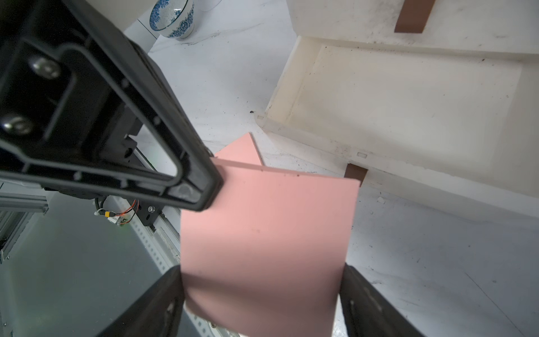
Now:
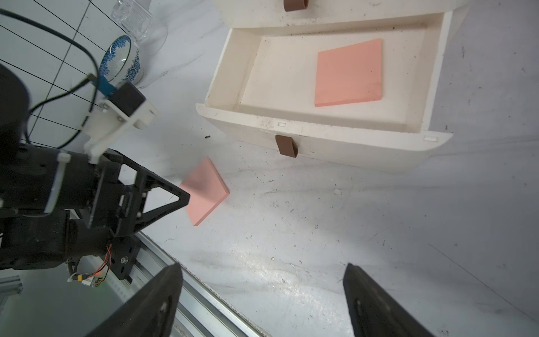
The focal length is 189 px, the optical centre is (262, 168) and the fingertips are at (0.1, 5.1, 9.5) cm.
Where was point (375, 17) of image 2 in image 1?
[488, 49]
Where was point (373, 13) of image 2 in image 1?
[490, 44]
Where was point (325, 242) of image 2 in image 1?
[357, 244]
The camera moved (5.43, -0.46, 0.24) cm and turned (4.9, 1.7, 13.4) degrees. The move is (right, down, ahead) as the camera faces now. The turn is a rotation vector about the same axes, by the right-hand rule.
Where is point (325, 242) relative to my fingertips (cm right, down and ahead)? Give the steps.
In image 1: (357, 244)
Lens distortion: small
Without the rotation = (357, 244) rotated by (-4.9, -1.7, -13.4) degrees = (370, 238)
Parallax in x = 370 − 325 = 45 px
Pixels from centre = 370 − 262 = 108 px
Depth = (focal length × move right − pixels from centre × move ahead) / parallax = (189 × 5.43 − 108 × 0.24) / 45 = (1026.27 − 25.92) / 45 = 1000.35 / 45 = 22.2 cm
Right of the camera ≈ 7.5 cm
Down from the camera ≈ 8.2 cm
From the fingertips = (right, down, depth) − fingertips = (7.5, 8.2, 22.2) − (0.1, 5.1, 9.5) = (7.4, 3.1, 12.7) cm
If I closed now, would that point be between the fingertips? no
